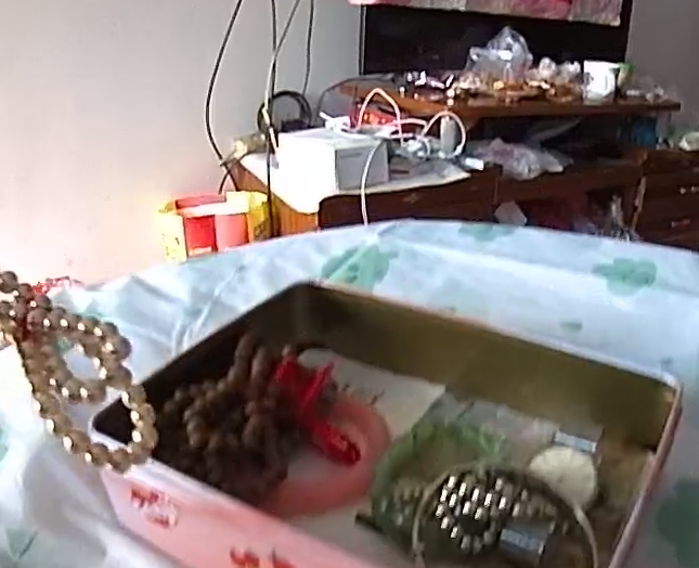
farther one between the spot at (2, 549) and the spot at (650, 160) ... spot at (650, 160)
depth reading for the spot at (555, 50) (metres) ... 1.76
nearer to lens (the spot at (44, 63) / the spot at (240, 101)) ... spot at (44, 63)
